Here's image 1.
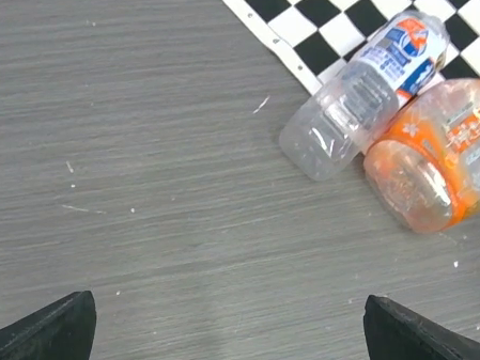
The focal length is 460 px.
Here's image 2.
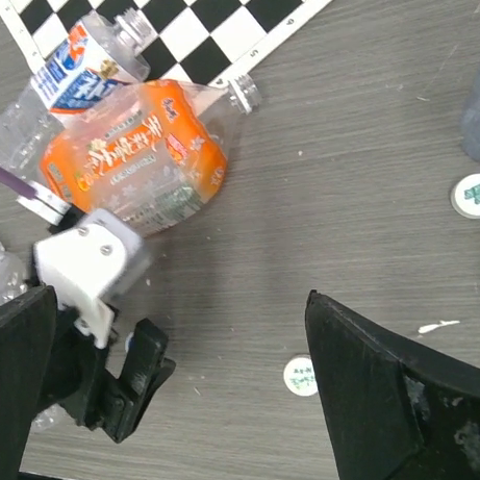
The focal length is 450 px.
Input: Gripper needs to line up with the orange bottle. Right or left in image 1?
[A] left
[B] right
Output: [B]
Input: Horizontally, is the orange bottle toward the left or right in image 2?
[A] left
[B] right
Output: [A]
